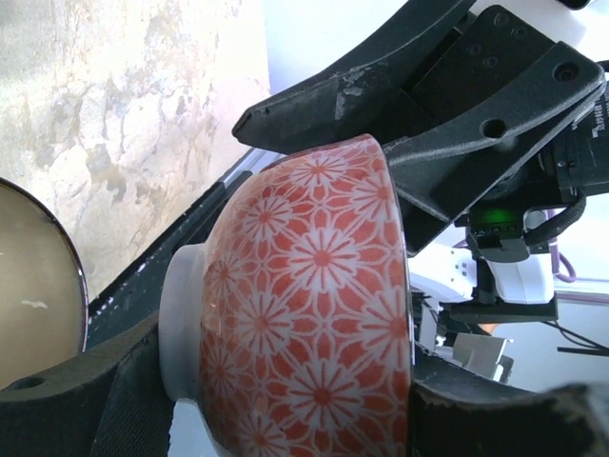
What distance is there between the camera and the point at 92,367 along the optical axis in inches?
3.18

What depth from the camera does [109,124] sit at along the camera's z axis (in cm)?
29.1

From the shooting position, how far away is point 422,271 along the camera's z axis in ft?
1.543

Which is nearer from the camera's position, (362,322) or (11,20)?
(362,322)

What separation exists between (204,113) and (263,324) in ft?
1.278

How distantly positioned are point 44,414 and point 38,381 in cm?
2.5

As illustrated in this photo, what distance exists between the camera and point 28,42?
223 mm

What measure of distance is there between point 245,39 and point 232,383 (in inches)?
20.89

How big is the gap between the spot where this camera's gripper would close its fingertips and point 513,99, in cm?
11.6

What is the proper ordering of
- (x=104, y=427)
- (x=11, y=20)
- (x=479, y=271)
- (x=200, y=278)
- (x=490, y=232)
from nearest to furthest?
1. (x=104, y=427)
2. (x=200, y=278)
3. (x=11, y=20)
4. (x=490, y=232)
5. (x=479, y=271)

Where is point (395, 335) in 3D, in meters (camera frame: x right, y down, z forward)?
(0.016, 0.019, 0.074)

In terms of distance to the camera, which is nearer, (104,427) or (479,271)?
(104,427)

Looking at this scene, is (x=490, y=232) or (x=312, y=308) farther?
(x=490, y=232)

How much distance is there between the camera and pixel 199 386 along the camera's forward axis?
0.299 ft

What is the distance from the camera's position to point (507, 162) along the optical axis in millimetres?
165

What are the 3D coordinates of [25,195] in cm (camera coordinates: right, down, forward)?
(-10.8, -1.3, 15.3)

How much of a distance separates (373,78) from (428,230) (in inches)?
2.82

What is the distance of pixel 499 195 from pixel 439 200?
0.127 metres

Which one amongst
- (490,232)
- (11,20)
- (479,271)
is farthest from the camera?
(479,271)

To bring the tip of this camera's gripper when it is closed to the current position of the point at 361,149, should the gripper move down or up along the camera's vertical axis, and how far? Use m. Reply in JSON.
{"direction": "up", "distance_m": 0.046}

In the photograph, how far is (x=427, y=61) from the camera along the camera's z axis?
0.603ft

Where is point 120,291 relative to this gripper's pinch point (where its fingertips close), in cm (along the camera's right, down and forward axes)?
(-12.7, 2.2, 15.8)

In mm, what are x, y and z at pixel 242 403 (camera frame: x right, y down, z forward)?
(-13, 35, 81)

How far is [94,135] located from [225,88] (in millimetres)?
235

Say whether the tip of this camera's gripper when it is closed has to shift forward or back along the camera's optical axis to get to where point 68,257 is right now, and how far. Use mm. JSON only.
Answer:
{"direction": "forward", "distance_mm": 30}

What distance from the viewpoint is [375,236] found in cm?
8.1

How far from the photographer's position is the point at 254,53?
0.563m
